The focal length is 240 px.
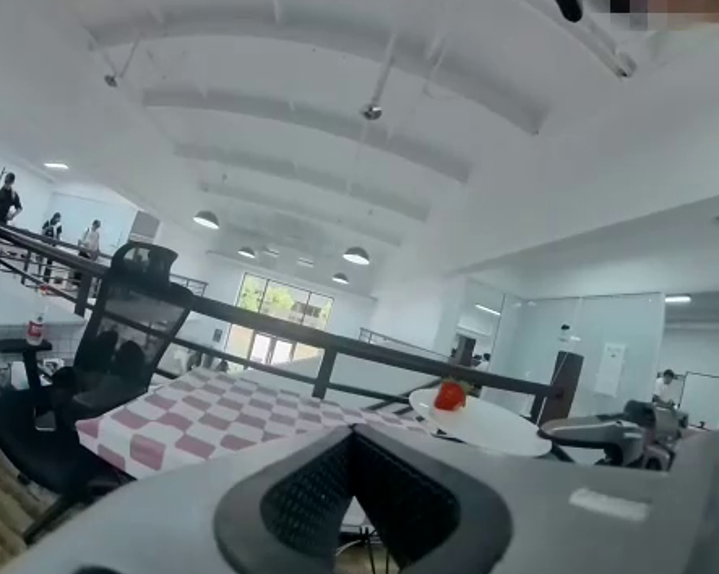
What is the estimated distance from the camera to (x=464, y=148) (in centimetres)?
330.6

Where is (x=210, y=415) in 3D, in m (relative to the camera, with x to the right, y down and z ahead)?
(-0.446, 0.382, 0.598)

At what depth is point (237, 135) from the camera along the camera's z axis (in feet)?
12.92

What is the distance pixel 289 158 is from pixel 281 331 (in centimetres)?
444.7

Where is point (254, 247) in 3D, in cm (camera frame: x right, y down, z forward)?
(-293.4, -115.6, 651.7)

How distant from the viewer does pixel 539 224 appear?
222.9 centimetres

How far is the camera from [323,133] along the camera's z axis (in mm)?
3695

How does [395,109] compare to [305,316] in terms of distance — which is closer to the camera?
[395,109]

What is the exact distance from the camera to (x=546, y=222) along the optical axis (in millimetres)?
2141

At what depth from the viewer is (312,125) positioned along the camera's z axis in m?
3.48

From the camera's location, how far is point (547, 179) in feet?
7.25

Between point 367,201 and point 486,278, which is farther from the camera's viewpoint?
point 367,201

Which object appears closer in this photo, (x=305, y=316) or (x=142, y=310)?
(x=142, y=310)

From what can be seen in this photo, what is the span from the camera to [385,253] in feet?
22.04

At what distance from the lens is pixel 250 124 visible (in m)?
3.65

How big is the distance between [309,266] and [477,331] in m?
4.52

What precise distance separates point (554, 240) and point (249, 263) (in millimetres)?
6661

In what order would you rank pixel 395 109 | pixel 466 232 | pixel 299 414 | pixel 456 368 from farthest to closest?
pixel 466 232 > pixel 395 109 > pixel 456 368 > pixel 299 414

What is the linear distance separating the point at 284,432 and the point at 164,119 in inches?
225.12

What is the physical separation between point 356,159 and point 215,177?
143.02 inches

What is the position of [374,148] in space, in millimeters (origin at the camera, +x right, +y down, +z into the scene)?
(249, -2226, 3710)

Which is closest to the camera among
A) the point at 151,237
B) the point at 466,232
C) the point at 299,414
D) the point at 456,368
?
the point at 299,414

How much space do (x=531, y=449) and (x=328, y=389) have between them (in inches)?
44.19
